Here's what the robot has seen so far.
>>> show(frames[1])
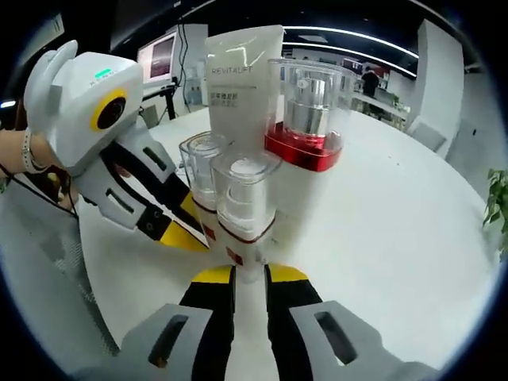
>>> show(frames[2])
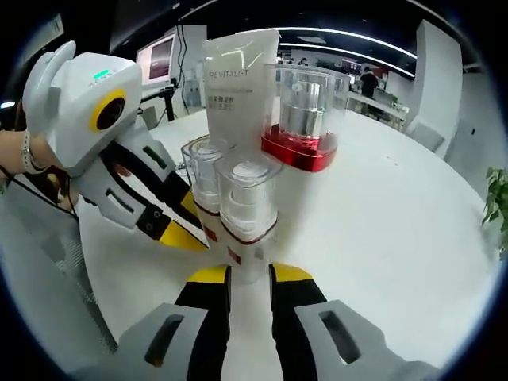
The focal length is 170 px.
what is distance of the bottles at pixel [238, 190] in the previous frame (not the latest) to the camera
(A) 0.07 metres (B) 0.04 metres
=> (A) 0.07 metres
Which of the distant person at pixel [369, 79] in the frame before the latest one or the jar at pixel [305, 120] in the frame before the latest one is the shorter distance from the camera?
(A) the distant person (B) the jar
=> (B) the jar
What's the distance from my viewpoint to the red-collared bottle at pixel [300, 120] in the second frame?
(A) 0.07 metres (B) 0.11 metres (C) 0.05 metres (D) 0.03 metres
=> (A) 0.07 metres
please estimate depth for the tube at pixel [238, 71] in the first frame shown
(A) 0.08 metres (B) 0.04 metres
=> (A) 0.08 metres
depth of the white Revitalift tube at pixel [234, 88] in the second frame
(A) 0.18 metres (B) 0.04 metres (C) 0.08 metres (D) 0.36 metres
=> (C) 0.08 metres
